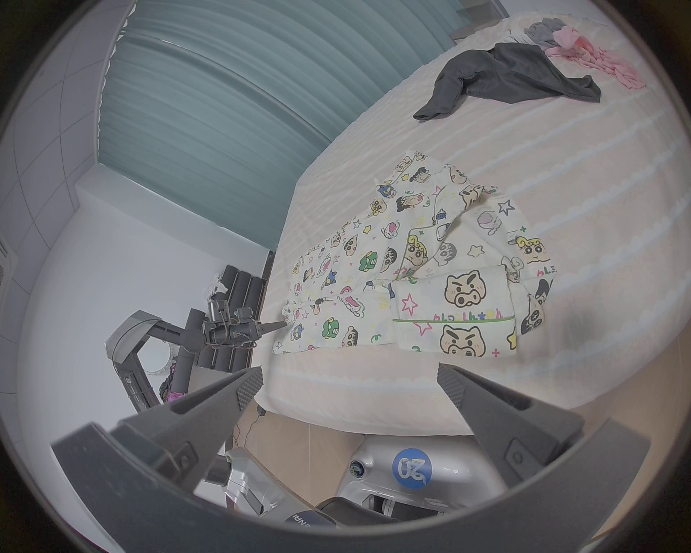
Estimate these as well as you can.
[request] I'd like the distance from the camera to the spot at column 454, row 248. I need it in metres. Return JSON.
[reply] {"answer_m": 0.254}
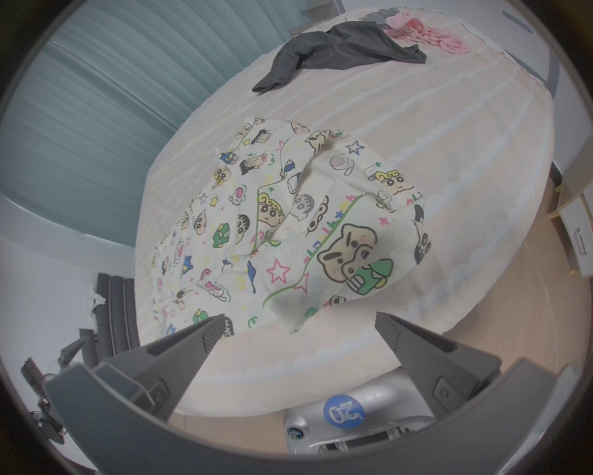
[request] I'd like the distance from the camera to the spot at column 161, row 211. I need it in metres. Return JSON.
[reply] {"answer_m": 0.473}
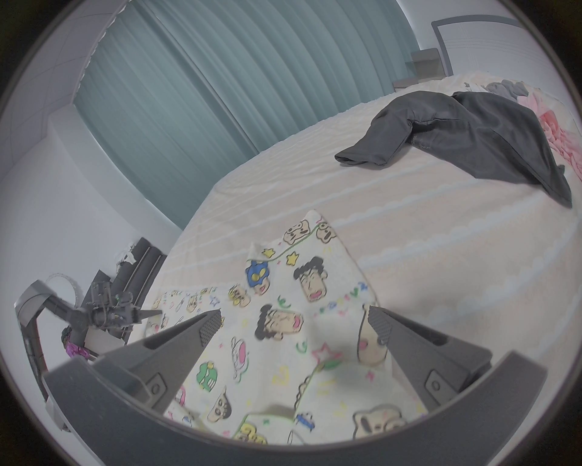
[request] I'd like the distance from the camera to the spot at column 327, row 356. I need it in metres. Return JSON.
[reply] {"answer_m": 0.112}
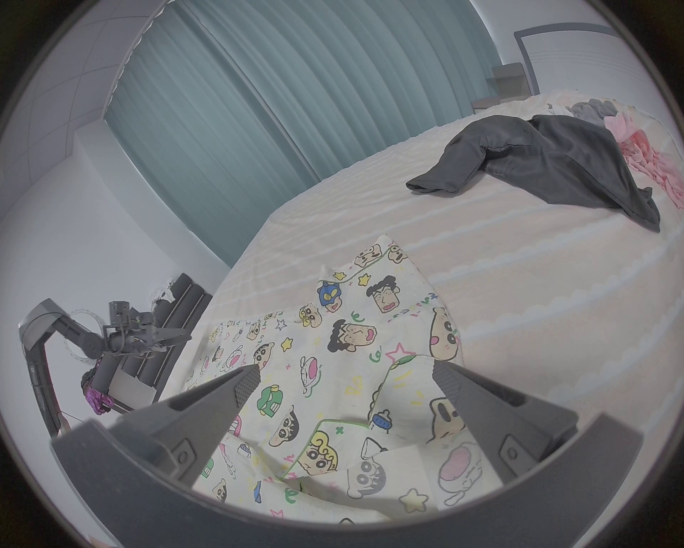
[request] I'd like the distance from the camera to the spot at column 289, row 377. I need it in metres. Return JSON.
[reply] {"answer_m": 0.229}
